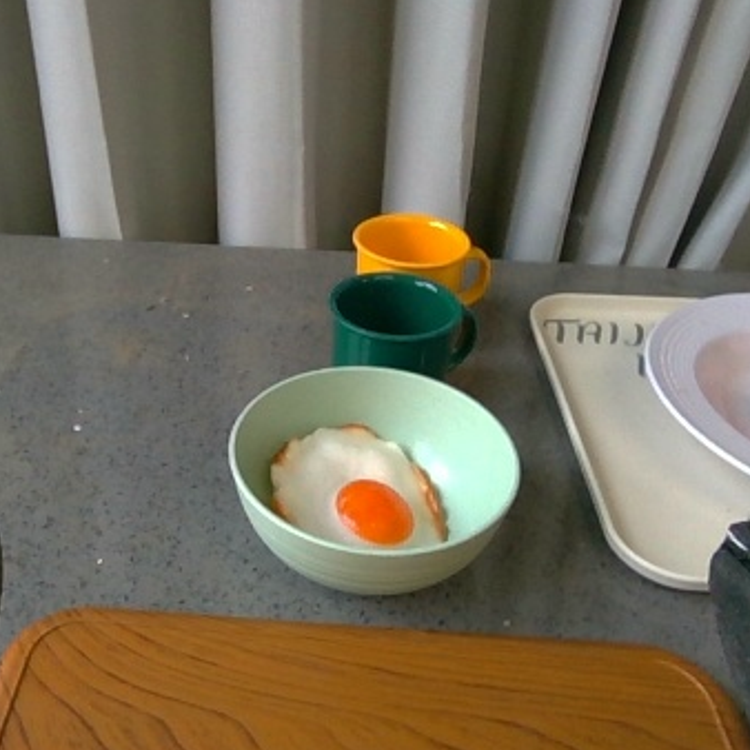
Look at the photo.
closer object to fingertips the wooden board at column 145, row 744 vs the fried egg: The wooden board.
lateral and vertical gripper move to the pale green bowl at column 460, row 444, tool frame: 0.085 m right, then 0.186 m down.
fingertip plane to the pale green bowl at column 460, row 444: 0.280 m.
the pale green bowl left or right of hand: Right.
